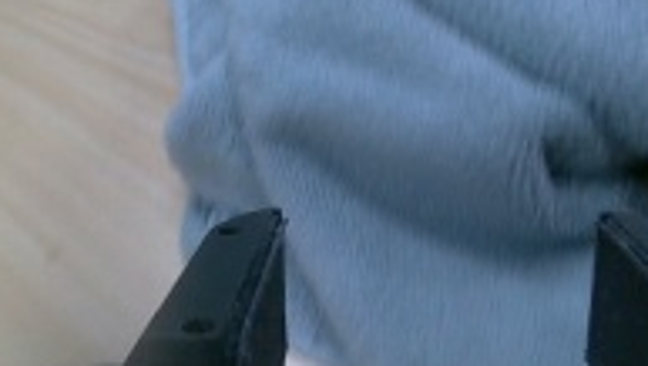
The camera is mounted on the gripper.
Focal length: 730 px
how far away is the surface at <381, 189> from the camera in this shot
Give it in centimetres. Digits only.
18.9
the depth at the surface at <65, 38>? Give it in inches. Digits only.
12.7
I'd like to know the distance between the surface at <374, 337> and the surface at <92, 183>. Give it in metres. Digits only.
0.131
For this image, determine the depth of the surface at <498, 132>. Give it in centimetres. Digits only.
17.4
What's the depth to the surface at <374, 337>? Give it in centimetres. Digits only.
17.8
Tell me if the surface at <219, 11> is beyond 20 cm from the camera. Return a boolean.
True
